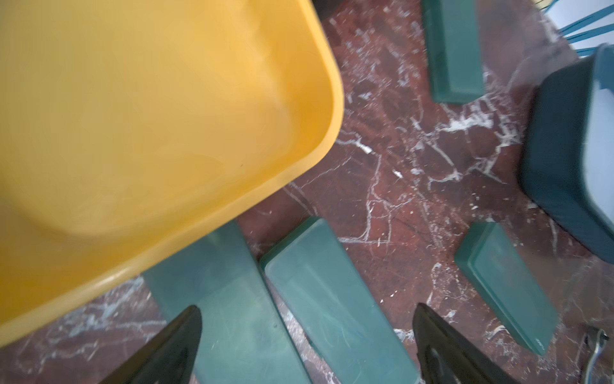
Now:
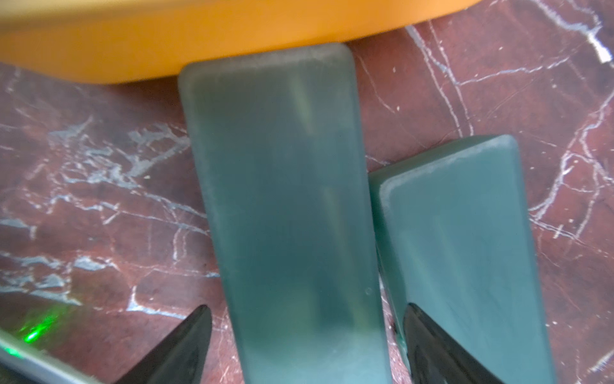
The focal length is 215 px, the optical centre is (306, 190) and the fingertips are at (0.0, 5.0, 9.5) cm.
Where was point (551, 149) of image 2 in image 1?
[359, 202]
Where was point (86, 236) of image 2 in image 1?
[74, 375]
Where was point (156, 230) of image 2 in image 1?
[130, 346]
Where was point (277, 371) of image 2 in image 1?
out of view
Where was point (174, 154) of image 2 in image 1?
[133, 292]
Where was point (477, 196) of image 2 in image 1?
[316, 252]
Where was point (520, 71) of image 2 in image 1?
[329, 171]
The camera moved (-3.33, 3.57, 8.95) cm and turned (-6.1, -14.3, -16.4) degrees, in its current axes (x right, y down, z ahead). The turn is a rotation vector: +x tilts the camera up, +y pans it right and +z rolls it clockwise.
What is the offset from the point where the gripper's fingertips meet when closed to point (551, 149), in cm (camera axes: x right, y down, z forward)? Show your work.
Same point in image 1: (359, 202)
Lens distortion: small
Without the rotation = (359, 202) rotated by (6.1, 14.3, 16.4) degrees = (417, 203)
Shift in x = 417 - 551 = -134 px
Pixels from centre = 417 - 306 = 111 px
Depth = (focal length × move right - pixels from centre × move ahead) / shift = (215 × (-3.33) - 111 × 8.95) / (-134) = (-715.95 - 993.45) / (-134) = -1709.4 / (-134) = 12.8 cm
Right of the camera = (x - centre x) × depth / focal length = (551 - 306) × 12.8 / 215 = 14.6 cm
Down from the camera = (y - centre y) × depth / focal length = (149 - 190) × 12.8 / 215 = -2.4 cm
From the fingertips = (right, down, depth) - fingertips = (14.6, -2.4, 12.8) - (0.0, 5.0, 9.5) = (14.6, -7.4, 3.3) cm
Between the fingers? no
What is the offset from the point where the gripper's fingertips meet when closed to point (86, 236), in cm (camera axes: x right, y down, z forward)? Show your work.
Same point in image 1: (74, 375)
Lens distortion: small
Without the rotation = (74, 375) rotated by (6.1, 14.3, 16.4) degrees = (149, 261)
Shift in x = 149 - 86 = 63 px
Pixels from centre = 149 - 306 = -157 px
Depth = (focal length × move right - pixels from centre × move ahead) / shift = (215 × (-3.33) - (-157) × 8.95) / 63 = (-715.95 - (-1405.15)) / 63 = 689.2 / 63 = 10.9 cm
Right of the camera ≈ -11.2 cm
Down from the camera ≈ 2.2 cm
From the fingertips = (right, down, depth) - fingertips = (-11.2, 2.2, 10.9) - (0.0, 5.0, 9.5) = (-11.2, -2.8, 1.4) cm
Between the fingers? no
